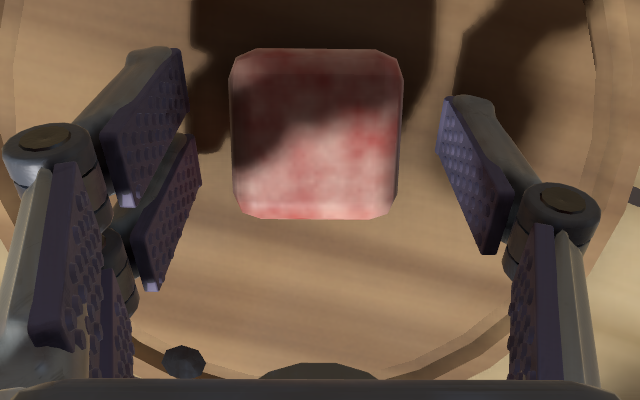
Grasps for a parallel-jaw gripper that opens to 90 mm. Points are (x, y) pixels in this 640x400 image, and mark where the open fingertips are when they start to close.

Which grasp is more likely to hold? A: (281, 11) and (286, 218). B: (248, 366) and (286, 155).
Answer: A

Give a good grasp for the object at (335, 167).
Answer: [[205, 121], [425, 122]]

